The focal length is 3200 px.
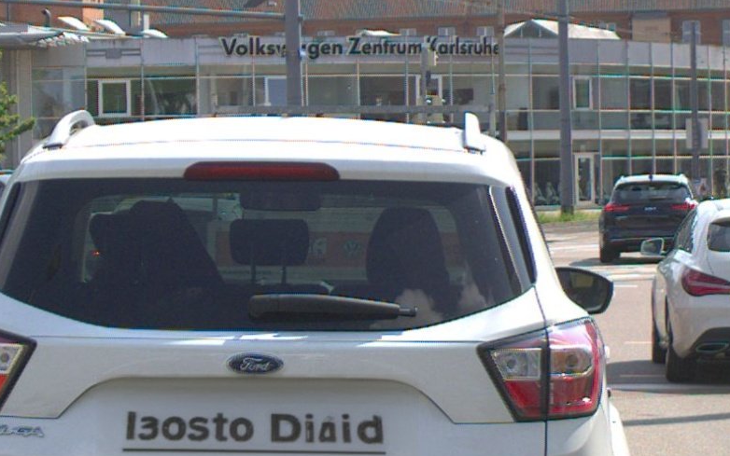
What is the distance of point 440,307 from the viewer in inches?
278

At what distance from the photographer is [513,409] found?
706 centimetres

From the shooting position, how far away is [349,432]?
703cm

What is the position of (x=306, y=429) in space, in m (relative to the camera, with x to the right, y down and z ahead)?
(-0.13, 0.45, 7.12)

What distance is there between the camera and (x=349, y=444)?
7.03 meters

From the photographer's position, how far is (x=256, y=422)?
277 inches

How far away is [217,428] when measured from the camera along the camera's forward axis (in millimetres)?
7171

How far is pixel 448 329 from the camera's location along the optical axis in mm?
7142

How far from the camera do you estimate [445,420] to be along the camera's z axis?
7043 millimetres

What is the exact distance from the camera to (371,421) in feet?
23.1
